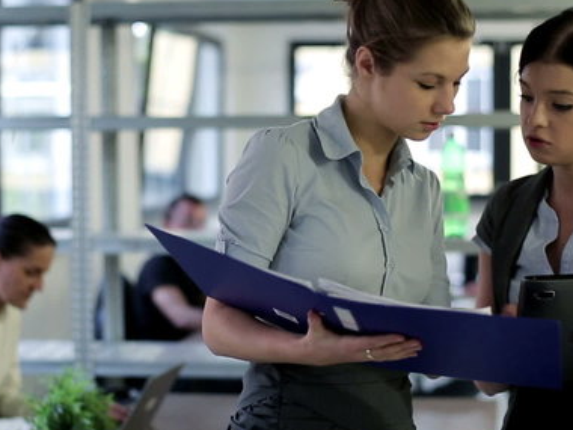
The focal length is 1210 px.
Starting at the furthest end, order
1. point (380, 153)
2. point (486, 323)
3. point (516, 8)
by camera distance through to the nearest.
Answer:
point (516, 8) > point (380, 153) > point (486, 323)

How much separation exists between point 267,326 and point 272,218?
14 centimetres

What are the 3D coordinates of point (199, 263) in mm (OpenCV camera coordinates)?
(-103, 57, 1429)

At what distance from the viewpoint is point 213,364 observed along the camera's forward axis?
3717 mm

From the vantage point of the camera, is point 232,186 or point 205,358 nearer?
point 232,186

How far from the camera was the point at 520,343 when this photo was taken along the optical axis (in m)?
1.32

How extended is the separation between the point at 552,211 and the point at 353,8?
1.51 ft

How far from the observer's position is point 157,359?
3.75 m

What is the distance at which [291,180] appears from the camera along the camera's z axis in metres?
1.48

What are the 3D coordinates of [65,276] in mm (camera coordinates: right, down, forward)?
(-1135, 317, 6201)

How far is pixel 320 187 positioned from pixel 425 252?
185 mm

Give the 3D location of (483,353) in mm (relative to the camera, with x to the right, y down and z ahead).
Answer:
(223, 157, 1368)

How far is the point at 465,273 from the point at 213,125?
533cm

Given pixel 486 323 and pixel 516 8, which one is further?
pixel 516 8

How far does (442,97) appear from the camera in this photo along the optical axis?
1.48 metres

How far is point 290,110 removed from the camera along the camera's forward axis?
1020 cm

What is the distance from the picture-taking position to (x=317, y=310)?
138 centimetres

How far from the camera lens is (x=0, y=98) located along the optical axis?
18.8 ft

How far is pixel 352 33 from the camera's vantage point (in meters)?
1.53

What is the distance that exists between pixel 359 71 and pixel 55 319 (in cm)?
478

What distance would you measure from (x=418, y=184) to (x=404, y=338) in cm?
29

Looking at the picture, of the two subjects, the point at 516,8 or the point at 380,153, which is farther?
the point at 516,8

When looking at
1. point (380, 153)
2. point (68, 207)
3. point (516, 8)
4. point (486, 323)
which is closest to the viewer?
point (486, 323)
